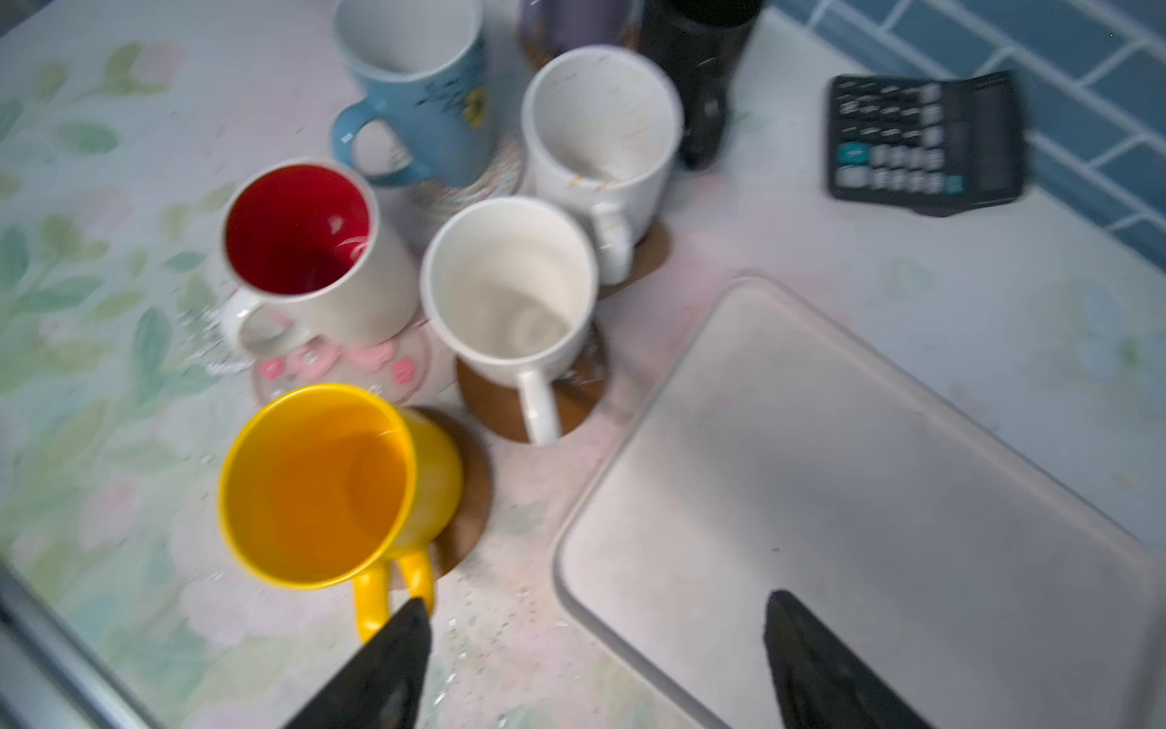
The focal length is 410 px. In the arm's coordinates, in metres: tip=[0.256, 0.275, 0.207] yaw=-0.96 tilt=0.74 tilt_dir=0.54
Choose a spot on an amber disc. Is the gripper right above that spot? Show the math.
Amber disc: at (469, 499)
Going straight down, the gripper lands at: (571, 539)
Gap right in the picture ≈ -0.069 m
Gap up in the picture ≈ 0.025 m
Picture right, in the arm's axes = (cos(yaw), sin(yaw)) = (cos(-0.96), sin(-0.96)) = (0.574, -0.819)
Picture up, in the arm's axes = (-sin(yaw), cos(yaw)) = (0.819, 0.574)
Move = gap right × picture right + gap up × picture up = -0.069 × (0.574, -0.819) + 0.025 × (0.819, 0.574) = (-0.019, 0.071) m
Goal = tip + move = (0.256, 0.275) + (-0.019, 0.071) = (0.237, 0.346) m
Distance to move = √((-0.019)² + 0.071²) = 0.073 m
Lined up (within 0.02 m)? 0.073 ≥ 0.02, so no
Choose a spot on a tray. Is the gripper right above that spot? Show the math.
Tray: at (884, 505)
Going straight down, the gripper lands at: (571, 539)
Gap right in the picture ≈ 0.230 m
Gap up in the picture ≈ 0.020 m
Picture right, in the arm's axes = (cos(yaw), sin(yaw)) = (cos(-0.96), sin(-0.96)) = (0.574, -0.819)
Picture up, in the arm's axes = (-sin(yaw), cos(yaw)) = (0.819, 0.574)
Move = gap right × picture right + gap up × picture up = 0.230 × (0.574, -0.819) + 0.020 × (0.819, 0.574) = (0.148, -0.177) m
Goal = tip + move = (0.256, 0.275) + (0.148, -0.177) = (0.404, 0.098) m
Distance to move = √(0.148² + (-0.177)²) = 0.231 m
Lined up (within 0.02 m)? 0.231 ≥ 0.02, so no
